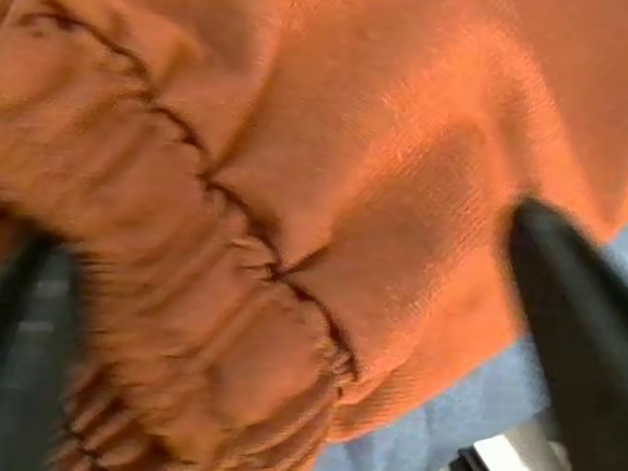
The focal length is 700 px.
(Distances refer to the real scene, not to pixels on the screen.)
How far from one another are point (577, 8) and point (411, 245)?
98 millimetres

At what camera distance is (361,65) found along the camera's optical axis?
13.1 cm

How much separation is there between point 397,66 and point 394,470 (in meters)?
0.149

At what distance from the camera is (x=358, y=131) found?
129 mm

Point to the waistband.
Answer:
[118, 268]

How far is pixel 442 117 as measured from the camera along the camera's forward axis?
14.2 cm

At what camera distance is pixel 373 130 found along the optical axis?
0.429ft

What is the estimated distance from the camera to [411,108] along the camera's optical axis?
0.136m

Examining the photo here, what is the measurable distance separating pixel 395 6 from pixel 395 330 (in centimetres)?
6.3

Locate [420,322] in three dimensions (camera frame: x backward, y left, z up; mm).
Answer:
(-140, -21, -17)

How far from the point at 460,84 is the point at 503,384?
141 mm

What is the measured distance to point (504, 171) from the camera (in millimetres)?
154

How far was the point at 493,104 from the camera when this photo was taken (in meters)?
0.151

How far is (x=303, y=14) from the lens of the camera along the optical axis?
0.426 feet

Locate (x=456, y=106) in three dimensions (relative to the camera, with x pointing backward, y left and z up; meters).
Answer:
(-0.144, -0.028, 0.026)
